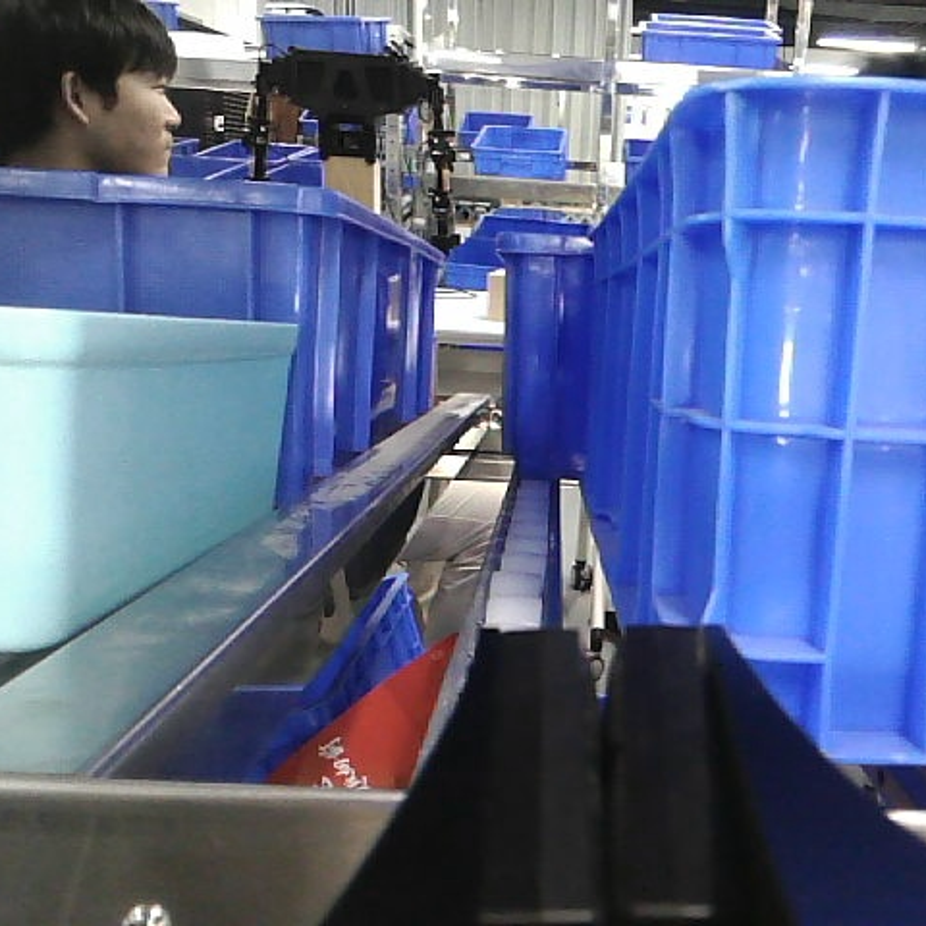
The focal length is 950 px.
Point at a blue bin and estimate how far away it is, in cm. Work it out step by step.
Location: (901, 438)
Edge pixels: (898, 81), (898, 761)
Apparent size = 761 - 81 = 680 px
Actual size ≈ 17.0 cm
Depth = focal length · actual size / apparent size = 950 · 17.0 / 680 = 23.8 cm
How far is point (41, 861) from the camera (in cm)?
18.7
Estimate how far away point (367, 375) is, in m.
0.641
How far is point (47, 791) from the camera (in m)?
0.177
